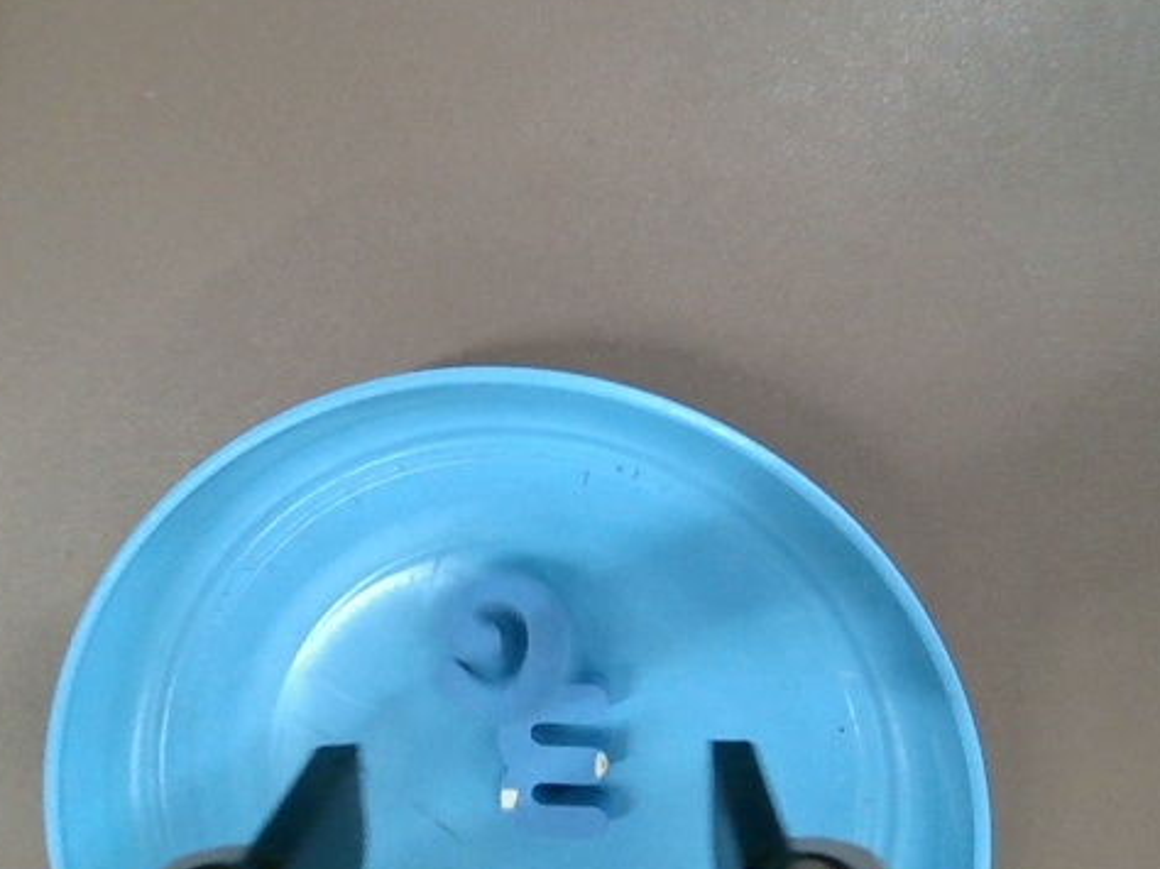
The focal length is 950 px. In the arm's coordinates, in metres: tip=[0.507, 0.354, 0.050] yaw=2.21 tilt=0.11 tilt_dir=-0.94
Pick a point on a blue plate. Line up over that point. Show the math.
Blue plate: pixel (272, 620)
Where the gripper would land: (566, 688)
Offset right in the picture ≈ -0.066 m
Offset up in the picture ≈ 0.014 m
Picture right, in the arm's axes = (cos(yaw), sin(yaw)) = (cos(2.21), sin(2.21)) = (-0.597, 0.803)
Picture up, in the arm's axes = (-sin(yaw), cos(yaw)) = (-0.803, -0.597)
Move = offset right · picture right + offset up · picture up = -0.066 · (-0.597, 0.803) + 0.014 · (-0.803, -0.597) = (0.028, -0.061) m
Goal = tip + move = (0.507, 0.354) + (0.028, -0.061) = (0.535, 0.293) m
Distance to move = √(0.028² + (-0.061)²) = 0.067 m
Lined up before moving (within 0.02 m)? 0.067 ≥ 0.02, so no
